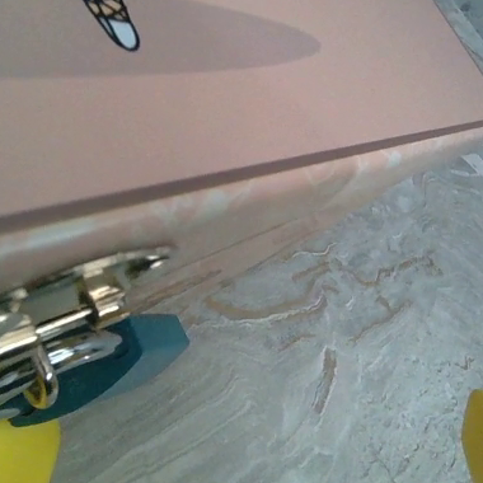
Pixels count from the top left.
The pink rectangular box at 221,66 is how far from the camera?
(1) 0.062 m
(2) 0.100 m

(1)

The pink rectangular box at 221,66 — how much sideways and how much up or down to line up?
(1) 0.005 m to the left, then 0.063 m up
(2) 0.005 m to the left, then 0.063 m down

(1)

